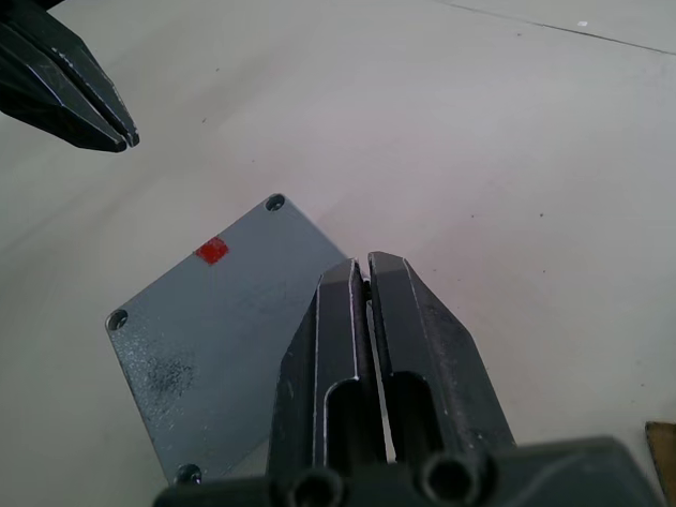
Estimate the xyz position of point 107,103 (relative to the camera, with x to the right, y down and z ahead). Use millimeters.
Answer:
(-73, -48, 131)

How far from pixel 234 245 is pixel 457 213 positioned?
10.7 centimetres

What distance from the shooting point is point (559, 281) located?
16.7 cm

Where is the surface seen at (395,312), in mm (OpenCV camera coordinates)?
(10, 10, 72)

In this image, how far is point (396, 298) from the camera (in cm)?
7.5

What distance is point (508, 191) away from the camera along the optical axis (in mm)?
197

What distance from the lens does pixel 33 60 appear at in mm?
121

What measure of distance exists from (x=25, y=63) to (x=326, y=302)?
0.380 feet

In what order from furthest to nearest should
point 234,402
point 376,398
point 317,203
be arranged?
point 317,203
point 234,402
point 376,398

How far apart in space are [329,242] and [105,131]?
8.0 cm

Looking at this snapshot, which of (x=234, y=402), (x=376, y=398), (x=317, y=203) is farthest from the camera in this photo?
(x=317, y=203)

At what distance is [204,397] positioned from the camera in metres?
0.11

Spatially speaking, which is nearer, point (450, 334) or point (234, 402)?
point (450, 334)

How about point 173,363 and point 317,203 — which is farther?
point 317,203

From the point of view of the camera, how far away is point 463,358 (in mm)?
65

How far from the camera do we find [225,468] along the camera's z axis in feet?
0.33

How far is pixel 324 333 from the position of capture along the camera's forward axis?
2.84 inches

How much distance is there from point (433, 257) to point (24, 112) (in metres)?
0.16

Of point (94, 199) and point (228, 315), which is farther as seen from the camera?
point (94, 199)

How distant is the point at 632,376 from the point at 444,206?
10.0 centimetres

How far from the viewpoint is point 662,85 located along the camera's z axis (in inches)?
8.75

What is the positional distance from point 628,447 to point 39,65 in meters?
0.22

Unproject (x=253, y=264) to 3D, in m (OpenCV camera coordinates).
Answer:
(-0.027, 0.003, 0.133)
